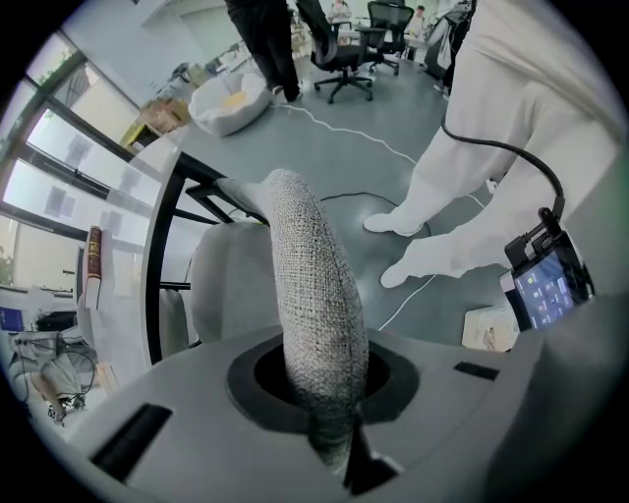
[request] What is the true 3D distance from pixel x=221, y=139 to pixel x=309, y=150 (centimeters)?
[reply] 109.9 centimeters
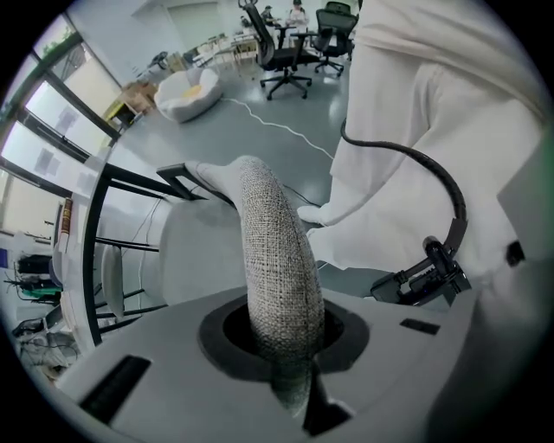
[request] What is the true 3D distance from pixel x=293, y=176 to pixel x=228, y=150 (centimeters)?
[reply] 62.8 centimeters
